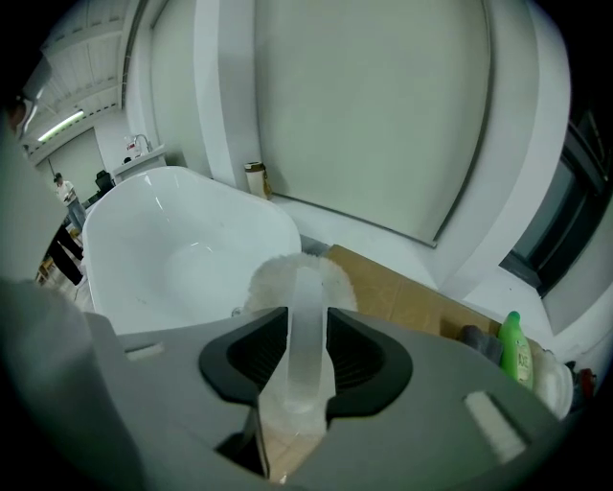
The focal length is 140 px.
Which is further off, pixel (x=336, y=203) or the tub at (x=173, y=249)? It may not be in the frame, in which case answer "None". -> The tub at (x=173, y=249)
